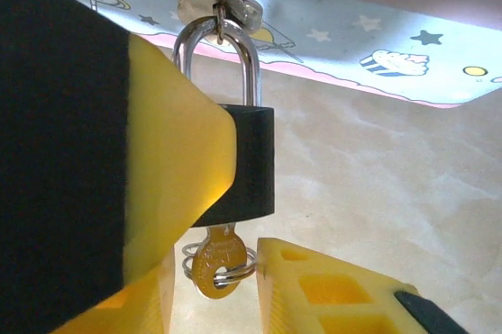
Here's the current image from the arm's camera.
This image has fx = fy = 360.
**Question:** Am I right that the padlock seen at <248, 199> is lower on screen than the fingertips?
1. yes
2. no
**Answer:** 2

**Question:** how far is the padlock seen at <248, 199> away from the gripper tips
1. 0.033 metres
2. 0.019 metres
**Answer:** 2

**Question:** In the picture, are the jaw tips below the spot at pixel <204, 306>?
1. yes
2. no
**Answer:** 2

